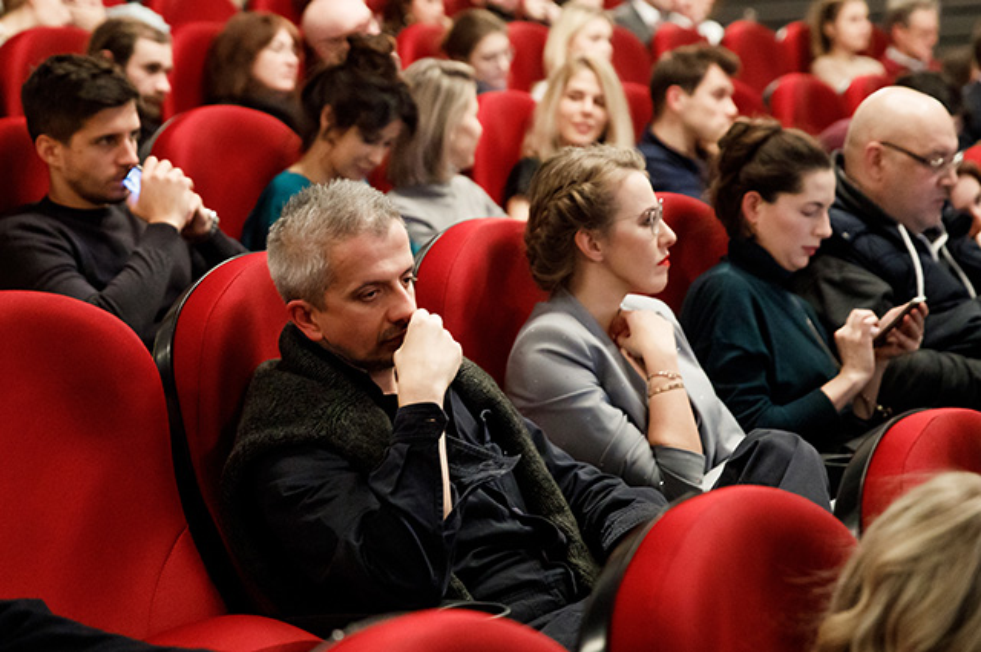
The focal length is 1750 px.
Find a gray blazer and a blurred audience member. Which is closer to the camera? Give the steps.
Gray blazer: at (612, 398), depth ≈ 251.3 cm
Blurred audience member: at (341, 128), depth ≈ 317.2 cm
Comparison: 251.3 < 317.2
Closer to the camera: gray blazer
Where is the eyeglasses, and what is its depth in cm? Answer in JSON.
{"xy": [931, 161], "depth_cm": 309.6}
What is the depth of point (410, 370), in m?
2.062
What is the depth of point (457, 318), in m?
2.508
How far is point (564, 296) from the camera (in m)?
2.574
